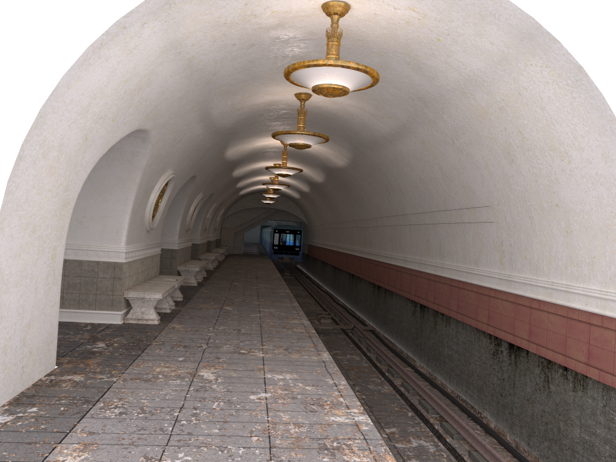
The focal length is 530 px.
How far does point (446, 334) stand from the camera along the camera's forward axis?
993cm

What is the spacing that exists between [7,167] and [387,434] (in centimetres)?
591

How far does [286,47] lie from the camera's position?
6.81 metres

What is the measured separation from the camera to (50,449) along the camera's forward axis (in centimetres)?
371

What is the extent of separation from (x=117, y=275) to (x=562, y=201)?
21.1ft

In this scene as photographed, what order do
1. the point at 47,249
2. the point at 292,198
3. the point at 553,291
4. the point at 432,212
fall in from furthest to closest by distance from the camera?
the point at 292,198
the point at 432,212
the point at 553,291
the point at 47,249

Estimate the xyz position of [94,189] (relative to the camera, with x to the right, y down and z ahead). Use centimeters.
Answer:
(-331, -65, 828)

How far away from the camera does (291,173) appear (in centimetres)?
1394

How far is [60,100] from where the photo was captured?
173 inches

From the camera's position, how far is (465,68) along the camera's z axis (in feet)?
19.8

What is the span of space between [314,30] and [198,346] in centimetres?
430

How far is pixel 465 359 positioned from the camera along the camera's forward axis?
29.5 feet

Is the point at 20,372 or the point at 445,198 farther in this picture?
the point at 445,198

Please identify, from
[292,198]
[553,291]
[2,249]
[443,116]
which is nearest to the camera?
[2,249]

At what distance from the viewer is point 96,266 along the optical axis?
27.6 ft

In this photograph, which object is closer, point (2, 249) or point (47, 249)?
point (2, 249)

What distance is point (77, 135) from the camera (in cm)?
513

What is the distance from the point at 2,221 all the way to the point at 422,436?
19.7 feet

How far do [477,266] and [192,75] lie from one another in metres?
5.17

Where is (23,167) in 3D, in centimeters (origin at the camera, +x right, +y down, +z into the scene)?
(-231, -52, 433)

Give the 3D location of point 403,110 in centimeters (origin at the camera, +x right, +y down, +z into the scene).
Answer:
(149, -188, 830)

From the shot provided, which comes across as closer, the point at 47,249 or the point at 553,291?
the point at 47,249

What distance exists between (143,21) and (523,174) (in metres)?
4.67
